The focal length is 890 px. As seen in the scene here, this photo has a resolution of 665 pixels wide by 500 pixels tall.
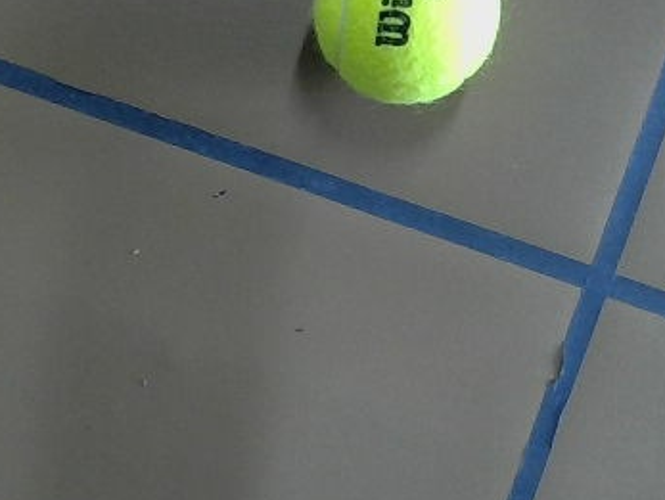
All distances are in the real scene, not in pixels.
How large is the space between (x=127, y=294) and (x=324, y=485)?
11.3cm

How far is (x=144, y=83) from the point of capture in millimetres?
360

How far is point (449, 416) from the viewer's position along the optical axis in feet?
1.219

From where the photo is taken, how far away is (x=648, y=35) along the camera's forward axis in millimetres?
354

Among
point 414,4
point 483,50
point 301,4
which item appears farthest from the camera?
point 301,4

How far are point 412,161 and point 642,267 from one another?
10.4 cm

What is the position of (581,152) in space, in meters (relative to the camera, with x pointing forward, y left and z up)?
(0.360, -0.102, 0.040)

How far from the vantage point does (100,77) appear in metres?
0.360

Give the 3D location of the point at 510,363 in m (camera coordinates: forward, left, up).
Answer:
(0.369, -0.073, -0.046)

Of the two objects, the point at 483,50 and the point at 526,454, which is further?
the point at 526,454

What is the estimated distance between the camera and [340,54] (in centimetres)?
30.9

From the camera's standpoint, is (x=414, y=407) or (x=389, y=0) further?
(x=414, y=407)

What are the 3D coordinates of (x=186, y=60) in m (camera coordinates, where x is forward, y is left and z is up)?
(0.359, 0.060, 0.078)

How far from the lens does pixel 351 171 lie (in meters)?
0.362

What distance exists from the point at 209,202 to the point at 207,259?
0.078 feet

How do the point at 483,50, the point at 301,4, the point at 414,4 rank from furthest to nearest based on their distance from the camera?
the point at 301,4
the point at 483,50
the point at 414,4

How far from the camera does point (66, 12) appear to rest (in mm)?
358

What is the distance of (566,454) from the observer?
372 millimetres

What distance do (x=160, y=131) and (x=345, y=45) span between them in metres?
0.098

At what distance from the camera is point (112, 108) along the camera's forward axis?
1.184 feet

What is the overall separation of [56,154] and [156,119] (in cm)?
4.3

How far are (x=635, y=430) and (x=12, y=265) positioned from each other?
26.5cm
